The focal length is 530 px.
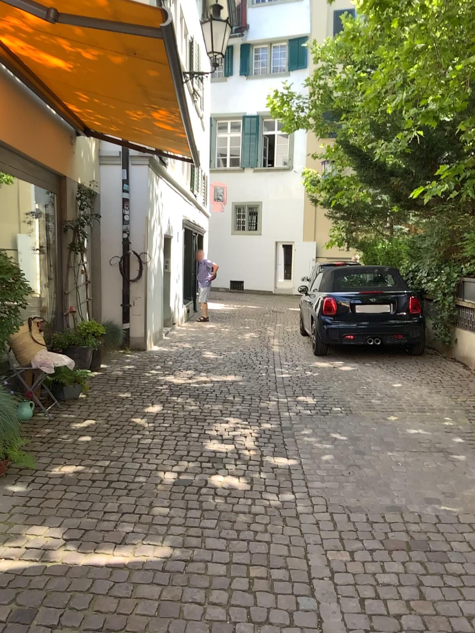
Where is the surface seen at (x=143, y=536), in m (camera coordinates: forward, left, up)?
(2.72, 0.49, -1.14)

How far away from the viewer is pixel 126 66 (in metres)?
3.72

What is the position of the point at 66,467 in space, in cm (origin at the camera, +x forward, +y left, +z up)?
(354, 115, -102)

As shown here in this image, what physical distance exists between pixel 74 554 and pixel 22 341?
213 centimetres

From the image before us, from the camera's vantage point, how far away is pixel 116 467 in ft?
11.7

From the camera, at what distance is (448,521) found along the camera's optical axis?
2.94 metres

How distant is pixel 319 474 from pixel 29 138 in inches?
154

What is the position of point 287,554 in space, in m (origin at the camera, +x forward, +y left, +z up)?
(2.63, -0.24, -1.19)

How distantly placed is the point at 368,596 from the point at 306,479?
3.97 ft

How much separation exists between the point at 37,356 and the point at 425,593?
3.35 metres

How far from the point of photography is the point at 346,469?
3684mm

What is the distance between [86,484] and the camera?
3297 millimetres

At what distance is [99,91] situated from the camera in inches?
179

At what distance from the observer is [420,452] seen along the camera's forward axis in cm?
399

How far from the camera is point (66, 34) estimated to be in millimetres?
3334

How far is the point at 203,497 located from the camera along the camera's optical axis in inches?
126

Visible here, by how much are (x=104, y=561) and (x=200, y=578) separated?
47 cm
